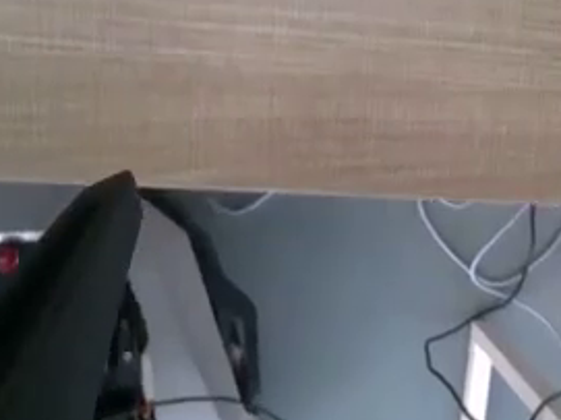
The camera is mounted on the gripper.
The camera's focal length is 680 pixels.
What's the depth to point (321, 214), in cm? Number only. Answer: 104.7
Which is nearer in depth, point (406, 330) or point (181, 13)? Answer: point (181, 13)
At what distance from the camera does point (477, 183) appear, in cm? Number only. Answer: 34.5
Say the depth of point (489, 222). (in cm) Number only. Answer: 105.2
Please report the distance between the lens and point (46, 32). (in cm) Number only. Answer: 31.8
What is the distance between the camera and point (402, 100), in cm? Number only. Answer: 33.3
